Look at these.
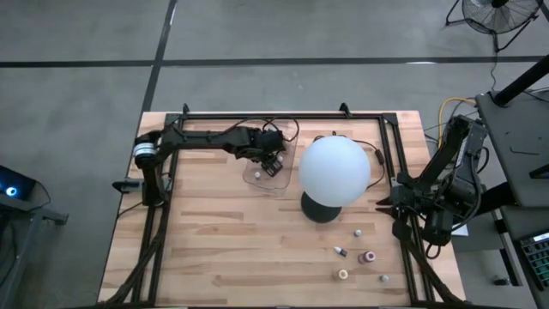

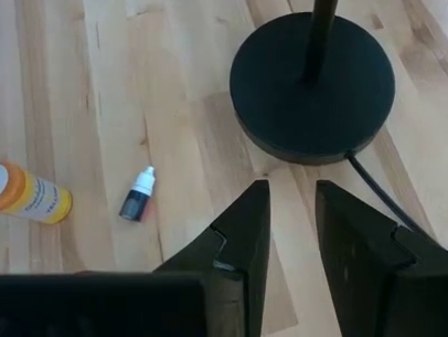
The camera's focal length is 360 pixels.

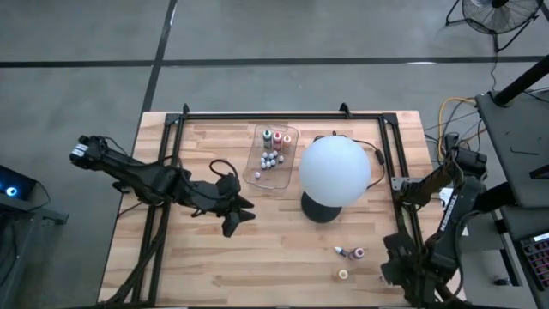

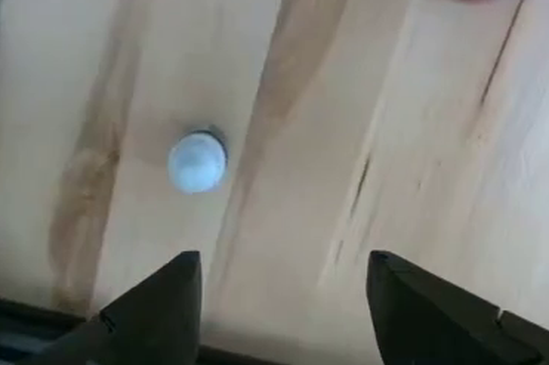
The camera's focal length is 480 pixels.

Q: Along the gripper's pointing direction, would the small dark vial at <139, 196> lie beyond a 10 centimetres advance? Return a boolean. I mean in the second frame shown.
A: true
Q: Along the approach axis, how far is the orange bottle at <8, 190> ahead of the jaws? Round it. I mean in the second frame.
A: 12 centimetres
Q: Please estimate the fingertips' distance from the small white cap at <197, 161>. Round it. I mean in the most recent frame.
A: 6 centimetres
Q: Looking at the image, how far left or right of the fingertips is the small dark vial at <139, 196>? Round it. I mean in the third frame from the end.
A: left 12 centimetres
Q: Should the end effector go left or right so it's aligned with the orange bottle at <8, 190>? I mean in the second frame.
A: left
